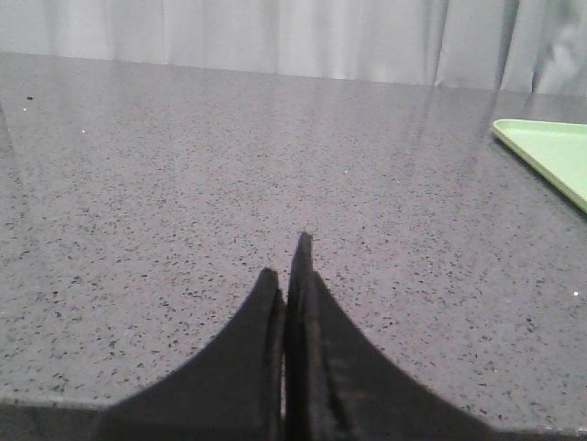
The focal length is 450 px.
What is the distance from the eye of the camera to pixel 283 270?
25.8cm

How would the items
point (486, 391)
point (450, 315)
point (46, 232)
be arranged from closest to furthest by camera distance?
1. point (486, 391)
2. point (450, 315)
3. point (46, 232)

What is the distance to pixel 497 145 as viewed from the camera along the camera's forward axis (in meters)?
0.483

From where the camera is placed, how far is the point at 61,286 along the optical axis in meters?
0.232

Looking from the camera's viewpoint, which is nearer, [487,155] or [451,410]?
[451,410]

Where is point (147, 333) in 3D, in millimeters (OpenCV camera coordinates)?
(-67, 61, 207)

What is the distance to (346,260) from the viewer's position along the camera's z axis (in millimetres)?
271

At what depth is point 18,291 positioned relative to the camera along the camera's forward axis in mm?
226

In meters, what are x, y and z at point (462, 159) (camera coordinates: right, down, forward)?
(0.163, -0.039, 0.437)

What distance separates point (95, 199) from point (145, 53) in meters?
0.491

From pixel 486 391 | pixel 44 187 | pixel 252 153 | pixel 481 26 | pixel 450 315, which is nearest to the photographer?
pixel 486 391

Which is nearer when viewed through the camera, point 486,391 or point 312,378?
point 312,378

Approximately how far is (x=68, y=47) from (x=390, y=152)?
57.6cm

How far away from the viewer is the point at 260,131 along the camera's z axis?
47.4 cm

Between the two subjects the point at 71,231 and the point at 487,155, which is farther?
the point at 487,155

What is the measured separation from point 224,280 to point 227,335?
164mm

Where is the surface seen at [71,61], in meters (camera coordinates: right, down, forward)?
(-0.352, -0.220, 0.719)

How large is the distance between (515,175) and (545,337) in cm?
22.0

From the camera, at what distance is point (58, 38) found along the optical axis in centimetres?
72.5

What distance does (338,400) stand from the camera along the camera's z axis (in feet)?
0.210

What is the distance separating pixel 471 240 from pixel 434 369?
12.6cm

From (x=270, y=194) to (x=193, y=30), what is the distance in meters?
0.482

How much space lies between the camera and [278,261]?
0.869ft
